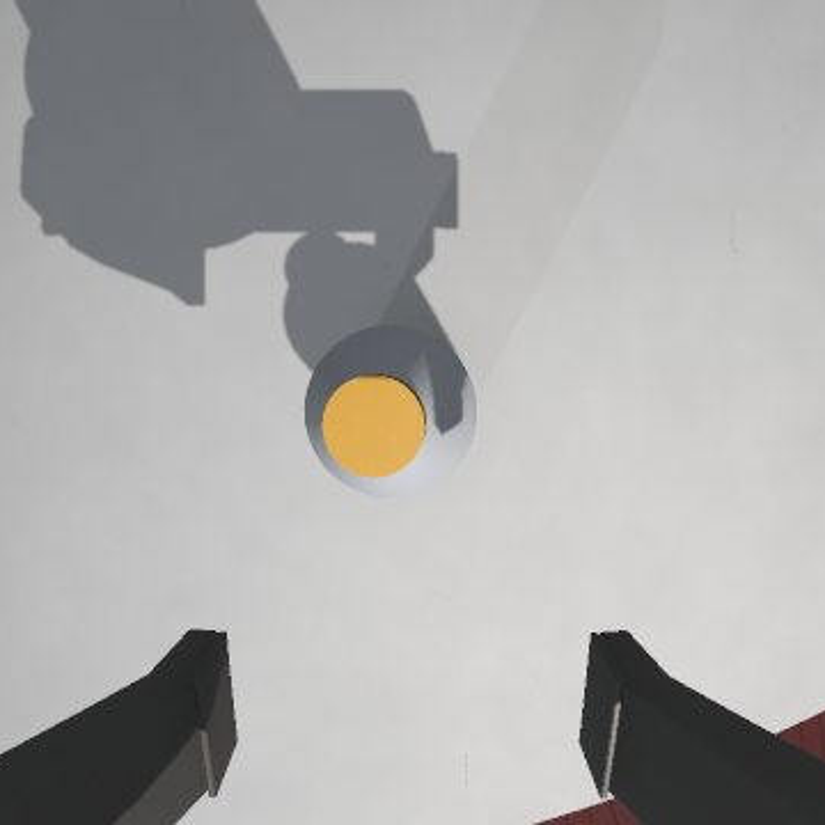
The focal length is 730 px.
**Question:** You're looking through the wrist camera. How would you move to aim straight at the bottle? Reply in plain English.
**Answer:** 0.2 inches left and 1.5 inches up should do it.

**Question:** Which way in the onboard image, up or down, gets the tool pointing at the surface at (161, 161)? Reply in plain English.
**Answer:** Looks like up.

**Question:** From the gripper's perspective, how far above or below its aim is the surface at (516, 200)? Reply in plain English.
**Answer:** Shift 5.0 inches up to line up.

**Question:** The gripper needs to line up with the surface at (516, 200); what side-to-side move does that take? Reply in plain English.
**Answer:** 2.2 inches right, roughly.

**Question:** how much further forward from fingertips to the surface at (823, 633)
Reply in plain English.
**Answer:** 9.5 inches more.

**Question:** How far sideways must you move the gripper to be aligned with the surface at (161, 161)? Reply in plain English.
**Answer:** That's 5.5 inches left.

